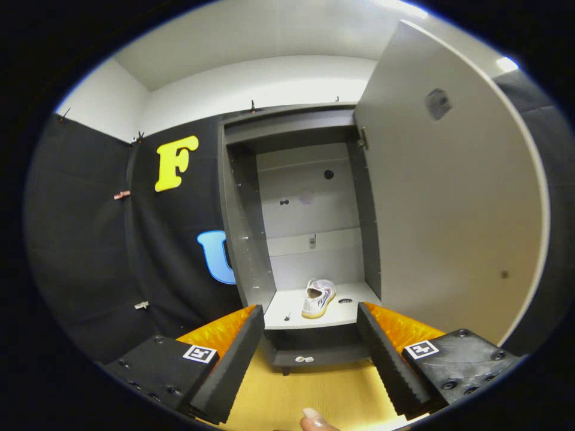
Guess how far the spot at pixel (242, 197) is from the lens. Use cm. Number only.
54.8
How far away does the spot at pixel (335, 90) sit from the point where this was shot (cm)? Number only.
99.1
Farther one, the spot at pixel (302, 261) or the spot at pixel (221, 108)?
spot at pixel (221, 108)
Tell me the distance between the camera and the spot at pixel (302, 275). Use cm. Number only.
70.2
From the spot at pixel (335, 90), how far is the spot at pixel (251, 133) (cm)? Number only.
91.9
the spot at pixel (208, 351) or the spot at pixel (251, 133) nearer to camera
spot at pixel (208, 351)
